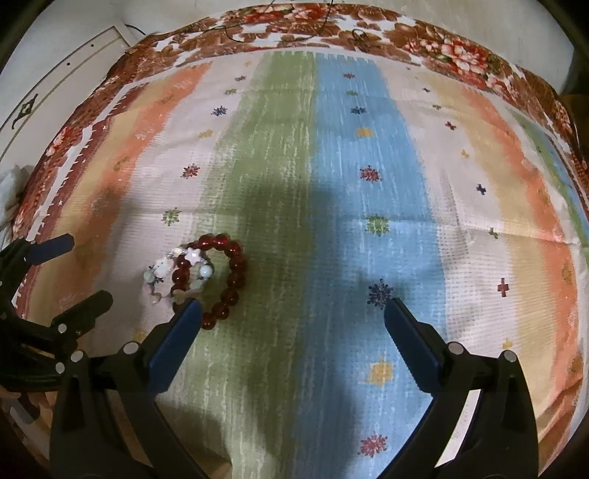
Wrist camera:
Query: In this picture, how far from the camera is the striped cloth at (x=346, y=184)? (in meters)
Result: 0.205 meters
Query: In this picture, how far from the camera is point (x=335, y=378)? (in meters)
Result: 0.134 meters
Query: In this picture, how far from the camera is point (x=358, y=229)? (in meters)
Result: 0.183 meters
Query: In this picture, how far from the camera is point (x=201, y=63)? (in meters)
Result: 0.373 meters
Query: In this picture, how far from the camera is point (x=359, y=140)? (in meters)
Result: 0.229 meters
